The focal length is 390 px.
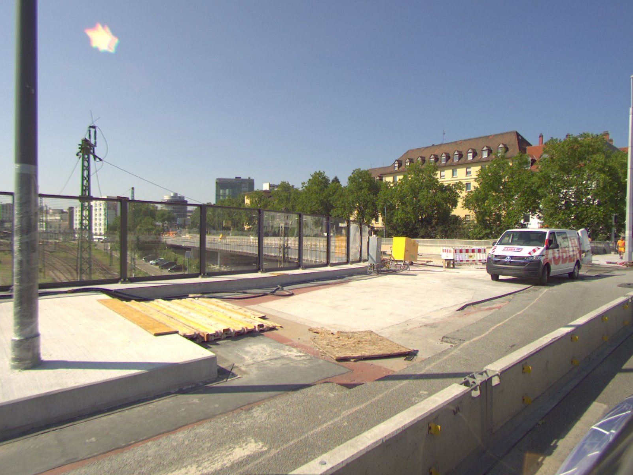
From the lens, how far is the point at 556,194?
184 feet

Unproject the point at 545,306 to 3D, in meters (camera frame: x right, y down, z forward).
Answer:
(4.95, 1.44, 8.94)

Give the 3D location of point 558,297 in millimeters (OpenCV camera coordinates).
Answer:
(6033, 1447, 10335)

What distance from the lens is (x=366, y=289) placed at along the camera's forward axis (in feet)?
35.5

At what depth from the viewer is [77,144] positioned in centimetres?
1733

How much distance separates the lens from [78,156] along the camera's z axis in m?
19.3

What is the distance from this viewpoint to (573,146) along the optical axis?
58.5 m

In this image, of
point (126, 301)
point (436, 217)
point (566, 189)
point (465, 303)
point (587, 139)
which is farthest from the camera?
point (436, 217)

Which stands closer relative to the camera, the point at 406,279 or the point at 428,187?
the point at 406,279

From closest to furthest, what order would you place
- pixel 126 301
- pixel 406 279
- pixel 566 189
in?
pixel 126 301, pixel 406 279, pixel 566 189

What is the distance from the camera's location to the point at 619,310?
19.9 ft

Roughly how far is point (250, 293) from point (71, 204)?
432 cm

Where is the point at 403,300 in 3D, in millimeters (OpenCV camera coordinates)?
(2033, 1431, 9493)

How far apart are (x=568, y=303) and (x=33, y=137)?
10385mm

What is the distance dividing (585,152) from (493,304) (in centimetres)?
5815

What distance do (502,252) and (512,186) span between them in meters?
55.3

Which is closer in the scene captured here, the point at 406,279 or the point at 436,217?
the point at 406,279

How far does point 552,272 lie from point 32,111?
51.6ft

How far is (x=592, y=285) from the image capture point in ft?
41.8

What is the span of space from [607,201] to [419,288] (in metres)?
58.9

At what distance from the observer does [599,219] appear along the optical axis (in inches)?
2203

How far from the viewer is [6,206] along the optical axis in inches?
276

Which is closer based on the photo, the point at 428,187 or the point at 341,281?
the point at 341,281
